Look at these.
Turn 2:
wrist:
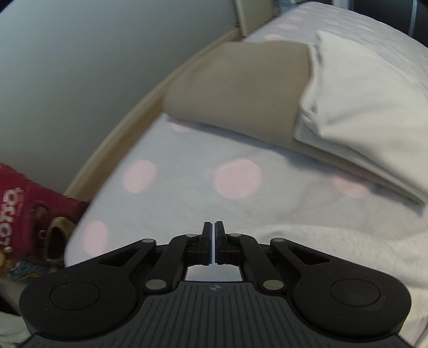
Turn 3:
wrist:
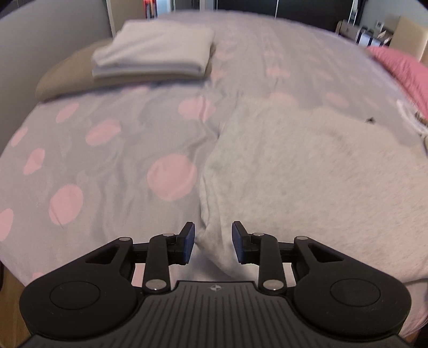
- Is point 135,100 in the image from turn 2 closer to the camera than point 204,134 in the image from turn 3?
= no
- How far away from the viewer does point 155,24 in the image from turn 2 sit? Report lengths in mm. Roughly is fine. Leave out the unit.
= 897
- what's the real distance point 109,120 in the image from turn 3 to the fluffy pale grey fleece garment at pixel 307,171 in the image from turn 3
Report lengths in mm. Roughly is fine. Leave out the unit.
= 355
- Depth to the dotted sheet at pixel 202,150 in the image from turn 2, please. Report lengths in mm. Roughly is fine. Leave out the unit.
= 344
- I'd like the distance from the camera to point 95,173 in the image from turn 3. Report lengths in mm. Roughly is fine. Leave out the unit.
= 274
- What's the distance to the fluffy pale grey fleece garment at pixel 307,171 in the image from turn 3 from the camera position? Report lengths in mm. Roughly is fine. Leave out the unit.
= 244
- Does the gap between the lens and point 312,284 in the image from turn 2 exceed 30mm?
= yes
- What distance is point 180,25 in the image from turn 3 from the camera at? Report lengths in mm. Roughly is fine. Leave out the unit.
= 440
